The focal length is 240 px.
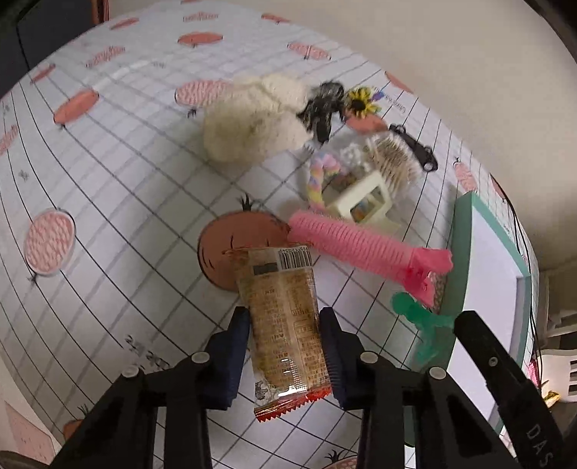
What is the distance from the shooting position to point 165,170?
166 millimetres

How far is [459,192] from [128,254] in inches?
15.11

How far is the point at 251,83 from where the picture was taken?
0.520ft

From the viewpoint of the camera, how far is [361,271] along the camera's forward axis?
179 millimetres

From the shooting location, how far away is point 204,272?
5.85 inches

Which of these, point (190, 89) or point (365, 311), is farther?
point (190, 89)

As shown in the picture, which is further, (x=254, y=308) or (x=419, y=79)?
(x=419, y=79)

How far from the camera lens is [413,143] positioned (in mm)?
225

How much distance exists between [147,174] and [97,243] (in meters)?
0.067

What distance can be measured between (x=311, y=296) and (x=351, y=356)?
0.047 m

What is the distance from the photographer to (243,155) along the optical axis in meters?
0.155

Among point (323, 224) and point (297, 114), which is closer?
point (323, 224)

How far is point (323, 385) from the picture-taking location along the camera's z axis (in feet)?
0.328

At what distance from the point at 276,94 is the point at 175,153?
3.75 inches

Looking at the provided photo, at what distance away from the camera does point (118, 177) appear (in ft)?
0.504

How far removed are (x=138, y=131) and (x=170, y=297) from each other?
155 millimetres

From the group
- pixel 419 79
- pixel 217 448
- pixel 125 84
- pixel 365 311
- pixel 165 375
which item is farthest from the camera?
pixel 419 79

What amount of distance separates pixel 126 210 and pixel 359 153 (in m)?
0.195

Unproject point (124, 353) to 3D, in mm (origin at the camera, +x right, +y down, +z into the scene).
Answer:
(-109, 77, 113)

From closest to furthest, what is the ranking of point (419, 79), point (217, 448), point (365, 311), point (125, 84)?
point (217, 448)
point (365, 311)
point (125, 84)
point (419, 79)

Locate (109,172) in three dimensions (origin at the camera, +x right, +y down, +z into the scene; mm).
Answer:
(-150, -56, 153)

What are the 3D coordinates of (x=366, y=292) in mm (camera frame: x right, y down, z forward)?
(62, 45, 174)

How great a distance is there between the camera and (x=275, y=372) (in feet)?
0.327
